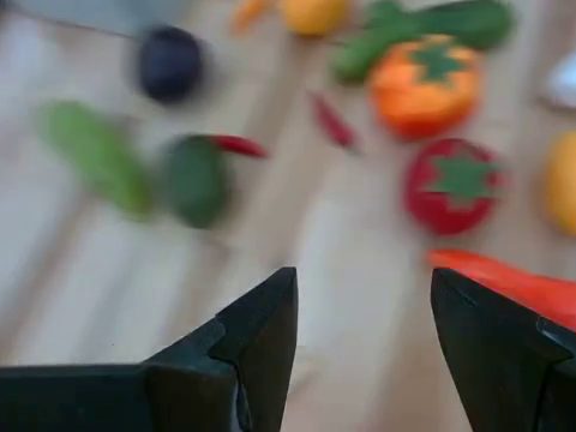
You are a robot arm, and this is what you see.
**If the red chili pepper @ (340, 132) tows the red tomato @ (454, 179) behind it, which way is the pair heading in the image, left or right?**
Left

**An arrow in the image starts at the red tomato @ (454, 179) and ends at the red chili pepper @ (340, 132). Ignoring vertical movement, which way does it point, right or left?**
Left

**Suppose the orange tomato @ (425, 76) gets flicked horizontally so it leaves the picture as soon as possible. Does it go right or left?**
Right

